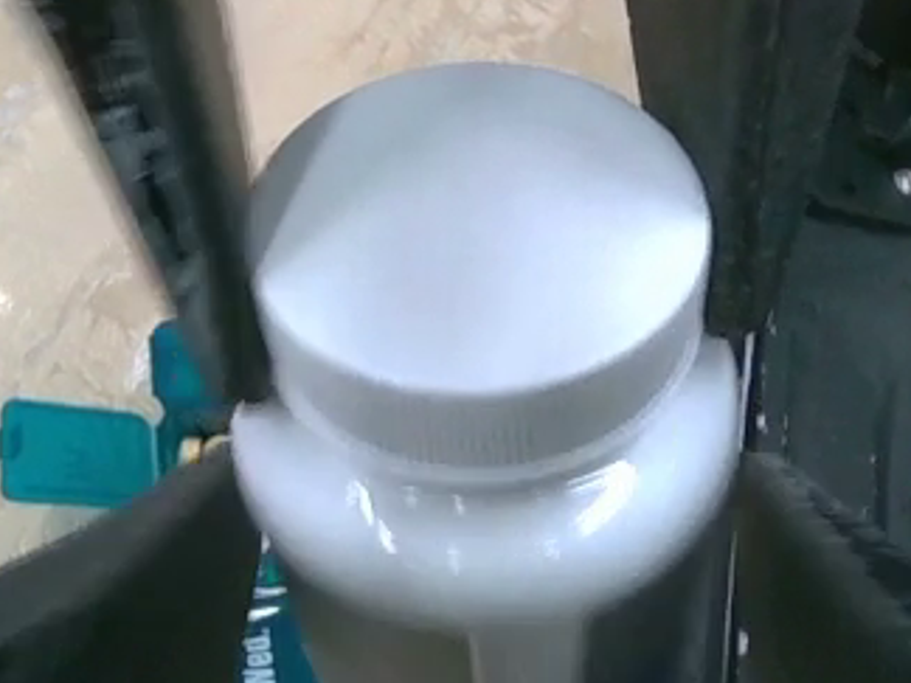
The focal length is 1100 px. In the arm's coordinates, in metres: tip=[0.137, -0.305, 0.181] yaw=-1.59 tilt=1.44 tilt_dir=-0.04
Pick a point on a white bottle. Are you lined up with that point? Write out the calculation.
White bottle: at (490, 453)
Spot straight below the gripper: (494, 473)
Error right in the image ≈ -0.006 m
Error up in the image ≈ -0.025 m
Image right, in the arm's axes = (cos(yaw), sin(yaw)) = (cos(-1.59), sin(-1.59)) = (-0.019, -1.000)
Image up, in the arm's axes = (-sin(yaw), cos(yaw)) = (1.000, -0.019)
Move = error right × image right + error up × image up = -0.006 × (-0.019, -1.000) + (-0.025) × (1.000, -0.019) = (-0.025, 0.006) m
Target = tip + move = (0.137, -0.305) + (-0.025, 0.006) = (0.112, -0.299) m
Distance to move = √((-0.025)² + 0.006²) = 0.026 m
Lined up (within 0.02 m)? 0.026 ≥ 0.02, so no
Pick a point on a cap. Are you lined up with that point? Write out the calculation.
Cap: at (485, 234)
Spot straight below the gripper: (494, 473)
Error right in the image ≈ -0.007 m
Error up in the image ≈ -0.009 m (measured parallel to the ground, though from here the point appears above the landing spot)
Image right, in the arm's axes = (cos(yaw), sin(yaw)) = (cos(-1.59), sin(-1.59)) = (-0.019, -1.000)
Image up, in the arm's axes = (-sin(yaw), cos(yaw)) = (1.000, -0.019)
Move = error right × image right + error up × image up = -0.007 × (-0.019, -1.000) + (-0.009) × (1.000, -0.019) = (-0.009, 0.007) m
Target = tip + move = (0.137, -0.305) + (-0.009, 0.007) = (0.128, -0.298) m
Distance to move = √((-0.009)² + 0.007²) = 0.011 m
Lined up (within 0.02 m)? 0.011 < 0.02, so yes
